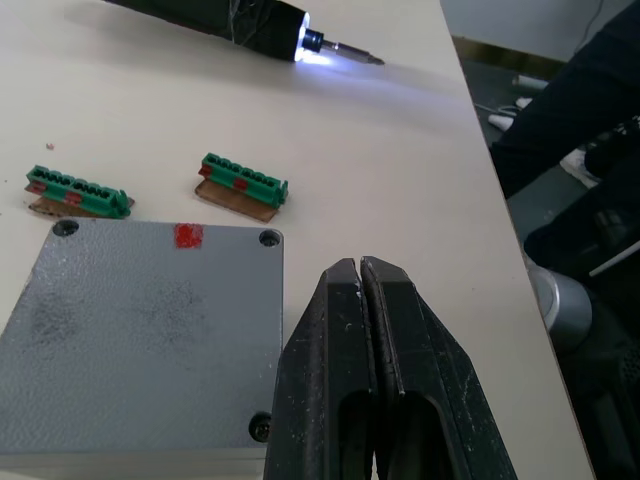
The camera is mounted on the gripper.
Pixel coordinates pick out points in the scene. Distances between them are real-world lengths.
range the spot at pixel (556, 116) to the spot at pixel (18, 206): 98.1 centimetres
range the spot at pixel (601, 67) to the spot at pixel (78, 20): 91.0 centimetres
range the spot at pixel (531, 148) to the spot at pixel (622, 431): 81.5 centimetres
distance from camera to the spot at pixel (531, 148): 92.3 centimetres
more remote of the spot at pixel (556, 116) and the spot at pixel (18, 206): The spot at pixel (556, 116)
